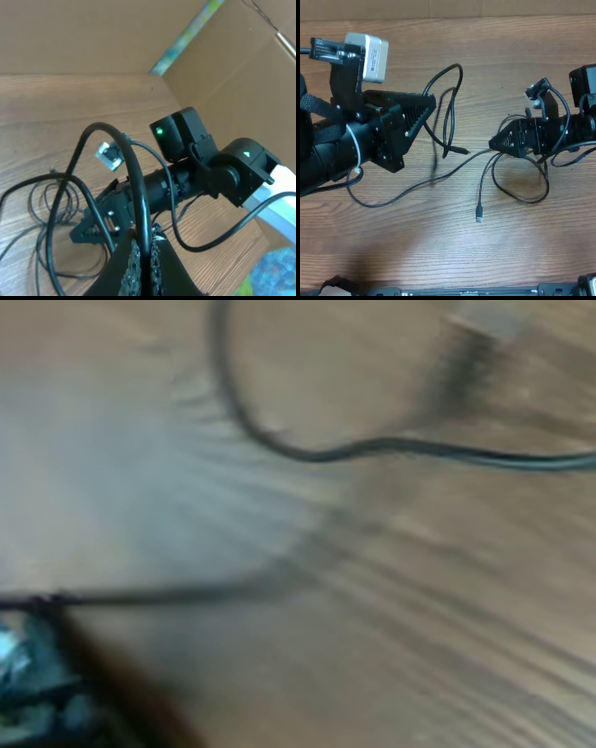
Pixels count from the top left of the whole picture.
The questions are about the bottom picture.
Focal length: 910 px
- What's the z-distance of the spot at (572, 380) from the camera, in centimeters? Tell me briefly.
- The spot at (572, 380) sits 31.3 cm from the camera.
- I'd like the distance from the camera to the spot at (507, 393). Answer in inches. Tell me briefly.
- The range from the camera to the spot at (507, 393) is 13.2 in.
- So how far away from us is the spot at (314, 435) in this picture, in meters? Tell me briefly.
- Relative to the camera, the spot at (314, 435) sits at a depth of 0.427 m.
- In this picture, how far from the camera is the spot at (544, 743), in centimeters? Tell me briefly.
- The range from the camera to the spot at (544, 743) is 32.9 cm.
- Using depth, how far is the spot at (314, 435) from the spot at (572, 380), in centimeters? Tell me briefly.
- The spot at (572, 380) lies at a distance from the spot at (314, 435) of about 14.6 cm.
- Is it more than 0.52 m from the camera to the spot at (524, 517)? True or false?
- false
